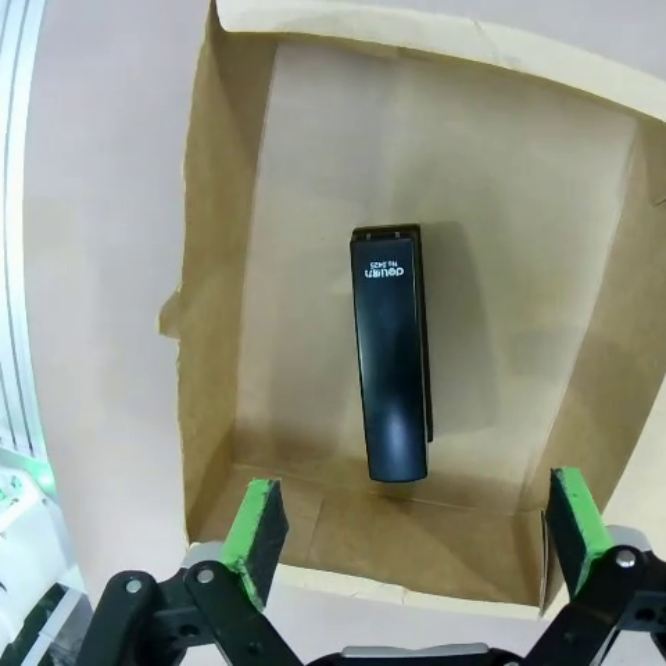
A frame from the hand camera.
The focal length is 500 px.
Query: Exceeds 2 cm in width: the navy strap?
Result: Navy strap not found
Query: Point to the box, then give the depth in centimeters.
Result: [226, 278], 22 cm
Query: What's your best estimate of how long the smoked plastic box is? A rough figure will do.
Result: Not visible
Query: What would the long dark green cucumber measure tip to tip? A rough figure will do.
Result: No long dark green cucumber in this image
